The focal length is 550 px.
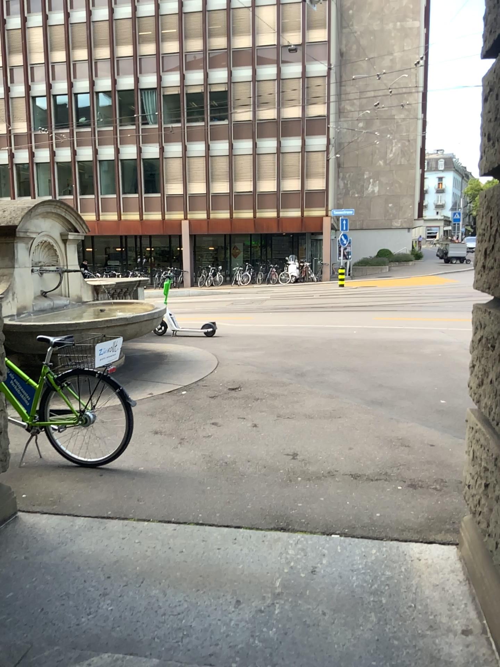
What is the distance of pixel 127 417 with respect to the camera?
12.9ft

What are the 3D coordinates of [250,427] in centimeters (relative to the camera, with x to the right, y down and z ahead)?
(1, 85, 466)

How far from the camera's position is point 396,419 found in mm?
4805

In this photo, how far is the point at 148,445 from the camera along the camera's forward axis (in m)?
4.25

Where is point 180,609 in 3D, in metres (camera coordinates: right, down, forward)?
(-0.28, 1.16, 2.27)

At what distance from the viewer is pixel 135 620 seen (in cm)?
220

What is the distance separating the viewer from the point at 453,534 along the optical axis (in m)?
2.87

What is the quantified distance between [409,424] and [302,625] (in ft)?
9.03

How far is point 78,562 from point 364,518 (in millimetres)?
1513

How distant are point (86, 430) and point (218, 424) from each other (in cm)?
110

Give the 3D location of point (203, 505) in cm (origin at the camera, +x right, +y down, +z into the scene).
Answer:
(-27, 105, 324)

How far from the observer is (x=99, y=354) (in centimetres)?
372

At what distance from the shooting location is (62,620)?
2205 millimetres

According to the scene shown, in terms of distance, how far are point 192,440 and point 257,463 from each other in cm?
71

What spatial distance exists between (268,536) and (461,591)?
95 centimetres

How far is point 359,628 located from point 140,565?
3.44ft

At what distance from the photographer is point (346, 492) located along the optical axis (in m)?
3.38

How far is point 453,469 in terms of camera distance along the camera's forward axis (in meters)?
3.68
